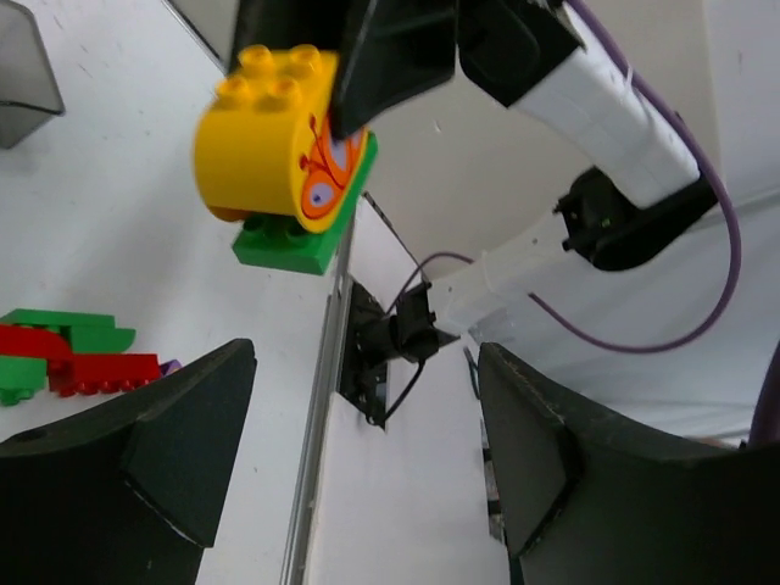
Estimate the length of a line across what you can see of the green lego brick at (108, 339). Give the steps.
Actual size ≈ 4.4 cm
Endpoints: (67, 339), (133, 339)
Size in the image = 133 - 67 = 66 px
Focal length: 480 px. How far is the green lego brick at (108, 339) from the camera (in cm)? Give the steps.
Distance from the camera = focal length · actual size / size in the image = 480 · 4.4 / 66 = 32.0 cm
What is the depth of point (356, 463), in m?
0.599
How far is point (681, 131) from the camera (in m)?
0.373
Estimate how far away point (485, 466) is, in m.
0.986
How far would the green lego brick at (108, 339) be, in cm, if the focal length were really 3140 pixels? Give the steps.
Distance from the camera = focal length · actual size / size in the image = 3140 · 4.4 / 66 = 209.3 cm
